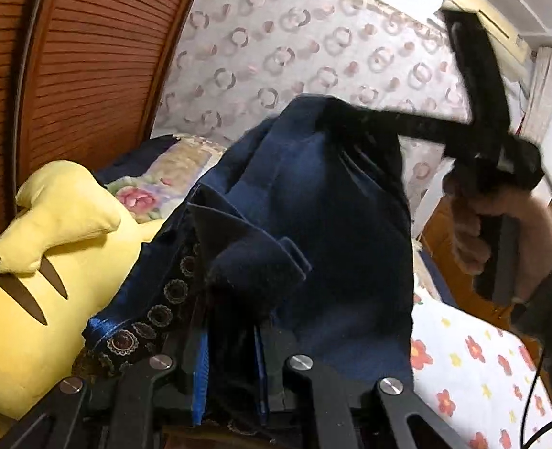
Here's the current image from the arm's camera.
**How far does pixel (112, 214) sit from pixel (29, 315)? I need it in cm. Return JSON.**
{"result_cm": 16.4}

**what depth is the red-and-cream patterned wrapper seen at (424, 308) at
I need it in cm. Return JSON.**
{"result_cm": null}

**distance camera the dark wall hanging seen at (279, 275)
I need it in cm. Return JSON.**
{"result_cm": null}

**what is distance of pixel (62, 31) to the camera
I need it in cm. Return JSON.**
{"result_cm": 37.6}

